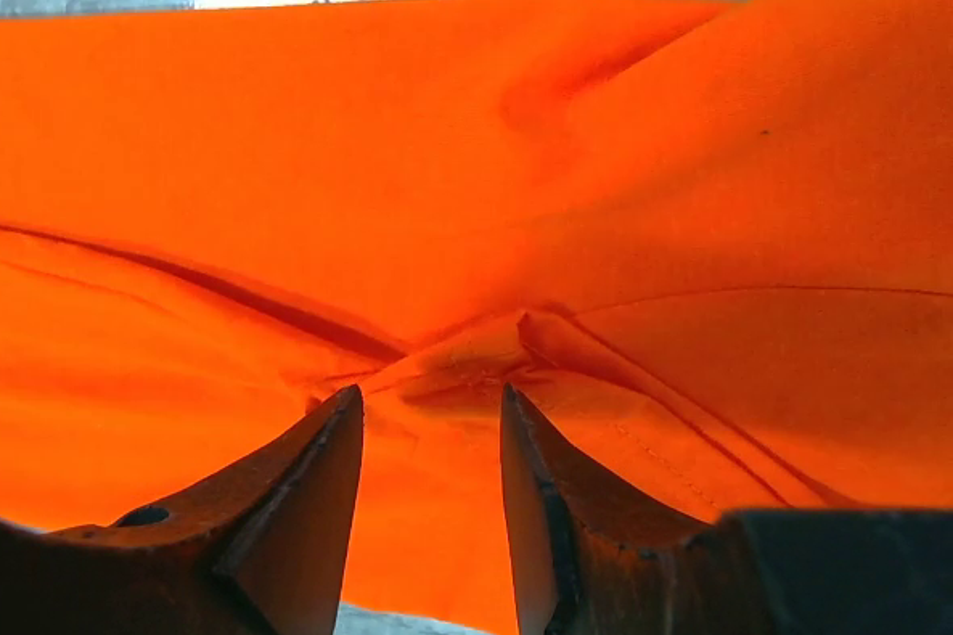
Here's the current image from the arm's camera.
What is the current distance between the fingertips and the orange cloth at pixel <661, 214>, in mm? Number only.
74
